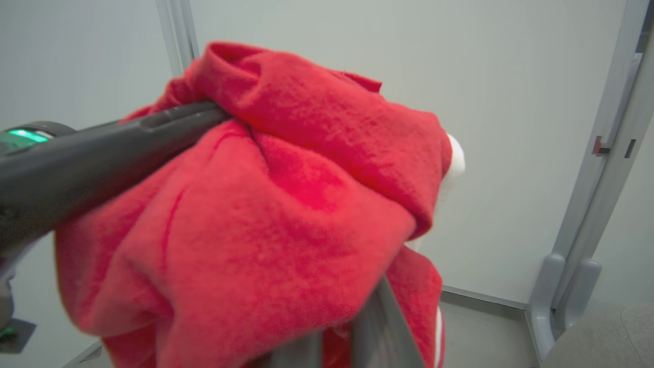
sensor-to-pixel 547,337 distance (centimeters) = 52.2
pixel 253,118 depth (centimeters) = 7.8
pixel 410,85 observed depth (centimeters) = 53.9
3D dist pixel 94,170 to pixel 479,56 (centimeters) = 59.1
